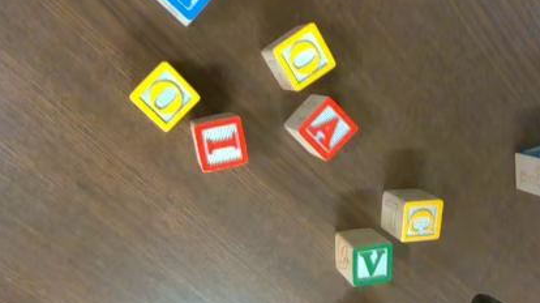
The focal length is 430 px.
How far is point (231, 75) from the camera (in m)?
0.282
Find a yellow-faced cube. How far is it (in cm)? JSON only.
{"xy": [163, 95], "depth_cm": 24.9}
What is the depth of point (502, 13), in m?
0.302
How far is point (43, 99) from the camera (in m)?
0.267
